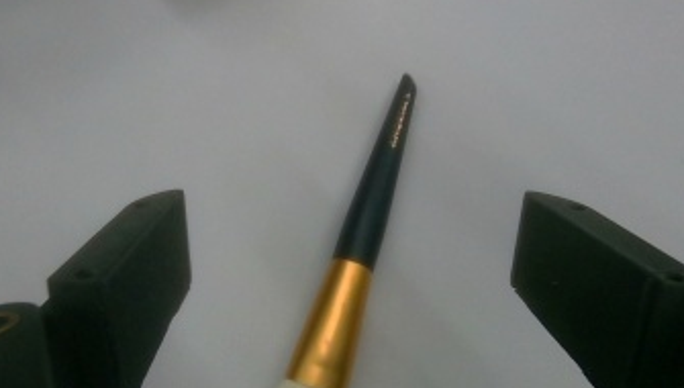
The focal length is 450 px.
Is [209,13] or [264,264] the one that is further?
[209,13]

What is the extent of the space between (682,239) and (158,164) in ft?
0.76

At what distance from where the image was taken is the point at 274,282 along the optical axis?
177 millimetres

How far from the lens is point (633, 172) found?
212mm

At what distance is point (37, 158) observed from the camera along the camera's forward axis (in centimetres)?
18.8

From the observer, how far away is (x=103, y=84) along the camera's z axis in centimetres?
20.6

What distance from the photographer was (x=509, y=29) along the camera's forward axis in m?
0.24

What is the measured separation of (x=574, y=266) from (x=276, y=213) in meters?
0.12

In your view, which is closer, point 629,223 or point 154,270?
point 154,270

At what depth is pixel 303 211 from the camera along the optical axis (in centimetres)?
19.0

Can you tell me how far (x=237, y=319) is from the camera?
170mm

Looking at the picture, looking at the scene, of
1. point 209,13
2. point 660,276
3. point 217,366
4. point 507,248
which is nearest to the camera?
point 660,276

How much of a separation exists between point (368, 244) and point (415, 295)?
30 millimetres

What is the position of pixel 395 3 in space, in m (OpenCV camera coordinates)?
(0.029, -0.105, 0.243)

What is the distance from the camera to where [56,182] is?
184 mm

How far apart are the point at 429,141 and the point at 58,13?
0.669 feet

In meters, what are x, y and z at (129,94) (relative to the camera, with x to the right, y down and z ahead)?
(-0.102, -0.048, 0.205)

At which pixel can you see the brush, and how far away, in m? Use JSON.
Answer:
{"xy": [366, 254], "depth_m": 0.170}
